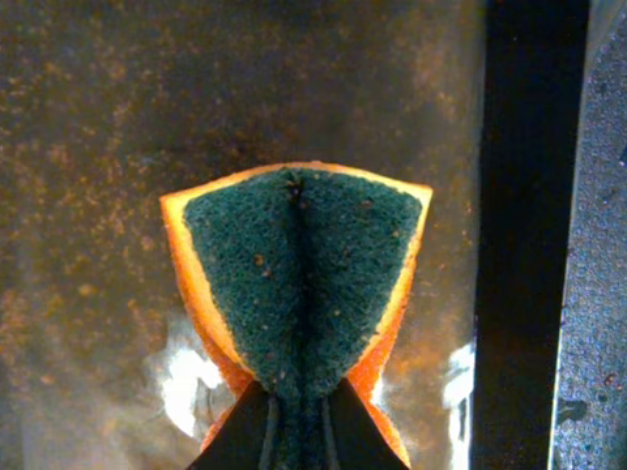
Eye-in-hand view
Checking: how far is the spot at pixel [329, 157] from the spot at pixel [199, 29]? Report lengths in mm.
55
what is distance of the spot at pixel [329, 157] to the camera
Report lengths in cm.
13.5
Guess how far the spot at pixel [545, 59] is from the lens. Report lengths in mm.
113
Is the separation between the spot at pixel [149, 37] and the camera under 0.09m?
no
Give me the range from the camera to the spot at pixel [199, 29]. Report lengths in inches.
4.9
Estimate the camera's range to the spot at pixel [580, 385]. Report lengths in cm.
15.9
